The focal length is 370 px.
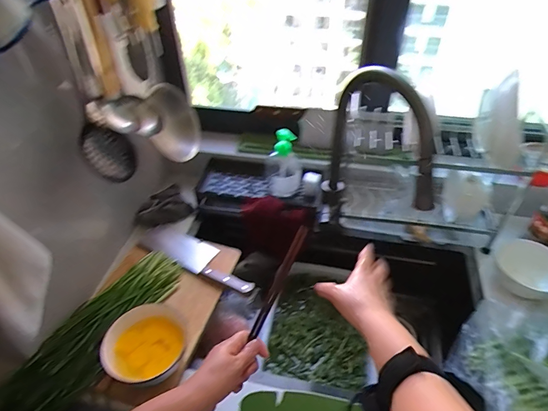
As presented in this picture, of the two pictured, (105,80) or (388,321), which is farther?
(105,80)

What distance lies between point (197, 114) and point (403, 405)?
32.15 inches

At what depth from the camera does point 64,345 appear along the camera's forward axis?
2.075 feet

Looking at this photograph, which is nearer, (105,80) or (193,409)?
(193,409)

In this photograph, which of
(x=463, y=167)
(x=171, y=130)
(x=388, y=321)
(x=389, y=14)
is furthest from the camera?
(x=171, y=130)

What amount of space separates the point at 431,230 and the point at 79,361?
0.74 metres

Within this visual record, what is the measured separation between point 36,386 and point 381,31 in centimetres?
92.9

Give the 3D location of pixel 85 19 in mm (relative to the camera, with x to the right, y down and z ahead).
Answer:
(-288, -284, 567)

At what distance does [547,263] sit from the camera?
0.74 metres

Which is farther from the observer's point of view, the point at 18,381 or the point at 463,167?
the point at 463,167

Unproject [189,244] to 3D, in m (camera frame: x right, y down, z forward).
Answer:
(-0.193, 0.088, 0.845)

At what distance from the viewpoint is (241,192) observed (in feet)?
3.06

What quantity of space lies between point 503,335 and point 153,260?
0.67m

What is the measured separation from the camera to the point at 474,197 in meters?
0.79

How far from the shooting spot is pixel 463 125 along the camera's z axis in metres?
0.77

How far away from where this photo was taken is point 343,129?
723 millimetres

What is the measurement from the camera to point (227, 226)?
926 mm

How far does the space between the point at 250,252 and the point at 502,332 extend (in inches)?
21.77

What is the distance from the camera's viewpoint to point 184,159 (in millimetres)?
888

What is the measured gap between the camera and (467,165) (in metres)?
0.71

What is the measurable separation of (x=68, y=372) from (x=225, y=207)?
0.45 meters

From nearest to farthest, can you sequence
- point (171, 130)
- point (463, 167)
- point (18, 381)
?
point (18, 381)
point (463, 167)
point (171, 130)

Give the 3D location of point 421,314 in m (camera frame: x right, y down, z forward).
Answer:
(0.371, 0.275, 0.939)
